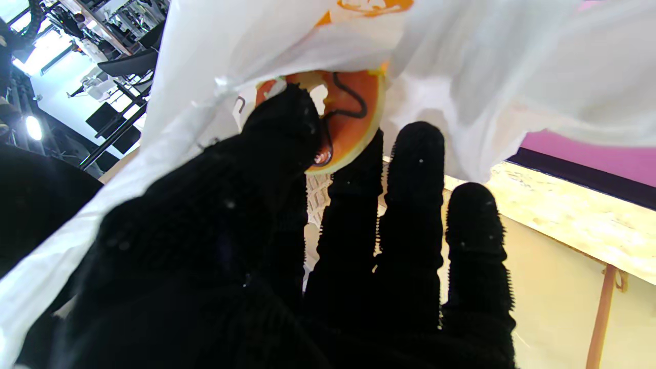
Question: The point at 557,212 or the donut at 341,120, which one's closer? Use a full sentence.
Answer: Out of the donut at 341,120 and the point at 557,212, closest to the camera is the donut at 341,120.

